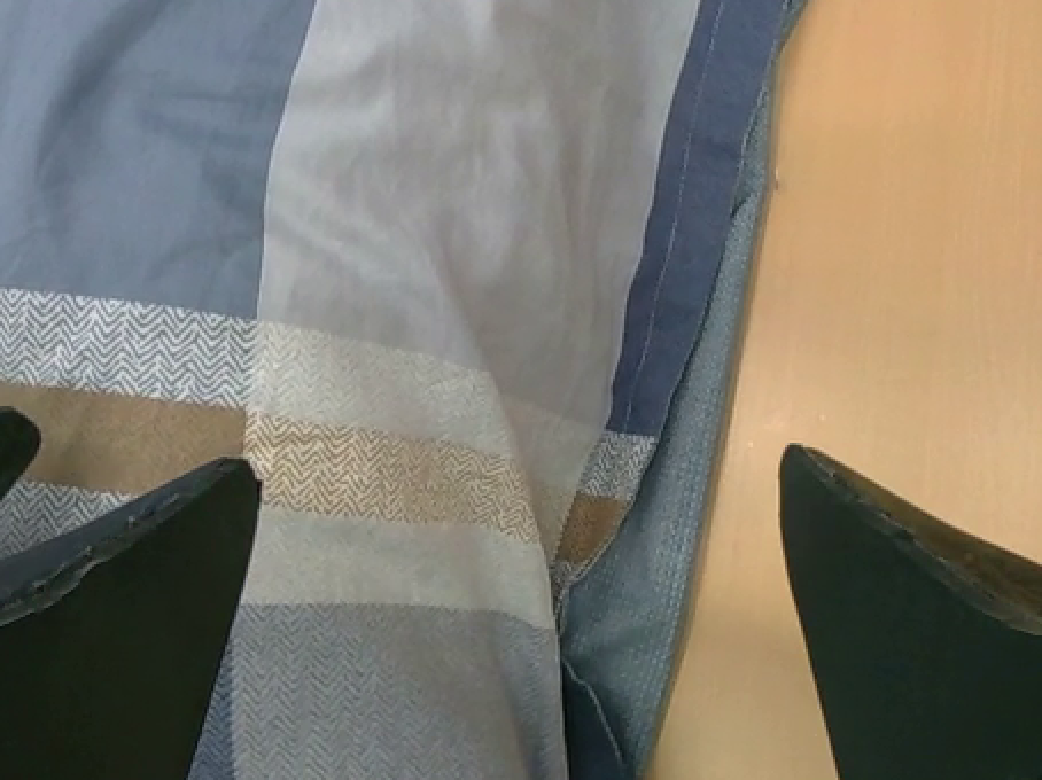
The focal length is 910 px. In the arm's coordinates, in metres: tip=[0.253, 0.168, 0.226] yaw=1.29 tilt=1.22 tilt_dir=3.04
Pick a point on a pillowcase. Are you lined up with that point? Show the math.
Pillowcase: at (407, 145)
Where the gripper would land if lowered straight down: (788, 562)
Offset right in the picture ~ -0.072 m
Offset up in the picture ~ 0.115 m
Picture right, in the arm's axes = (cos(yaw), sin(yaw)) = (cos(1.29), sin(1.29)) = (0.277, 0.961)
Picture up, in the arm's axes = (-sin(yaw), cos(yaw)) = (-0.961, 0.277)
Move = offset right * picture right + offset up * picture up = -0.072 * (0.277, 0.961) + 0.115 * (-0.961, 0.277) = (-0.130, -0.037) m
Goal = tip + move = (0.253, 0.168) + (-0.130, -0.037) = (0.123, 0.131) m
Distance to move = sqrt((-0.130)**2 + (-0.037)**2) = 0.135 m
Lined up (within 0.02 m)? 0.135 >= 0.02, so no
